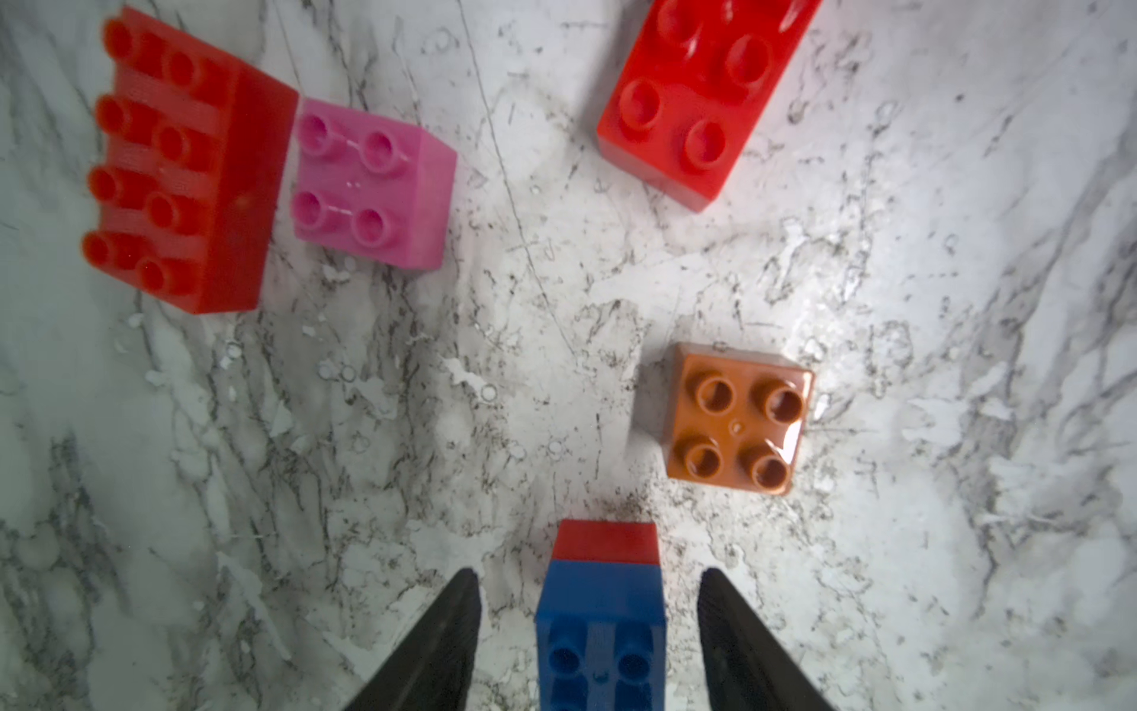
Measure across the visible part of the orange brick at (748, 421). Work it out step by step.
Physical size: about 3.2 cm
Opposite edges: (668, 410), (801, 429)
Size in pixels = sqrt((801 - 668)^2 + (429 - 410)^2) = 134 px
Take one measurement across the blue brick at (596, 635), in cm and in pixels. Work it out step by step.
Physical size: about 2.9 cm
Opposite edges: (537, 635), (665, 635)
Size in pixels = 665 - 537 = 128 px
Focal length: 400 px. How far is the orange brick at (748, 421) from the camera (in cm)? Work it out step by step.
Distance = focal length * physical size / size in pixels = 400 * 3.2 / 134 = 9.6 cm
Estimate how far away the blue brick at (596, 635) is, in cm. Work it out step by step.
Distance = focal length * physical size / size in pixels = 400 * 2.9 / 128 = 9.1 cm
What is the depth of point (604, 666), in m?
0.09
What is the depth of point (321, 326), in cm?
12.1
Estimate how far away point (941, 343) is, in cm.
10.7
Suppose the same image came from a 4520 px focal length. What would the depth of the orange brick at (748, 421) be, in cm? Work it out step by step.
Distance = focal length * physical size / size in pixels = 4520 * 3.2 / 134 = 107.9 cm
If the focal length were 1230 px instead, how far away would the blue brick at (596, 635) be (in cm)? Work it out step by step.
Distance = focal length * physical size / size in pixels = 1230 * 2.9 / 128 = 27.9 cm
